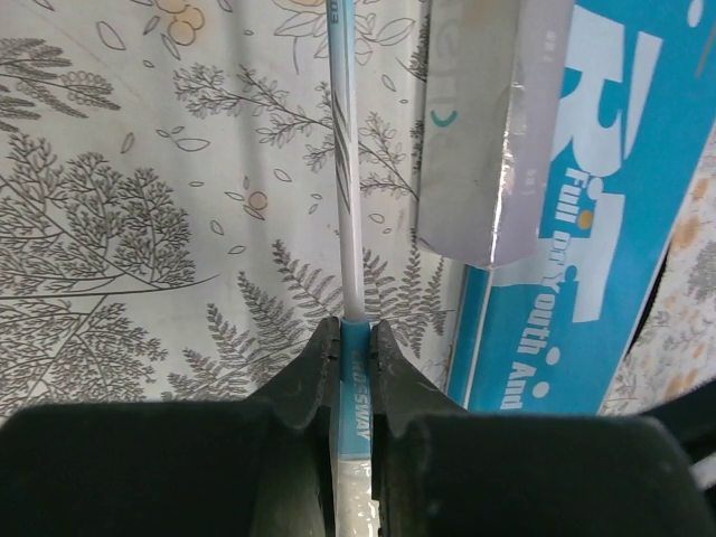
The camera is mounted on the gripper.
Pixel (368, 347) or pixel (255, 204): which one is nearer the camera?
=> pixel (368, 347)
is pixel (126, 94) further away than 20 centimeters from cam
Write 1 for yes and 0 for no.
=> 0
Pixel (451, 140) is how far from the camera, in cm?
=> 18.9
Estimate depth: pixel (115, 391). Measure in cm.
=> 16.8
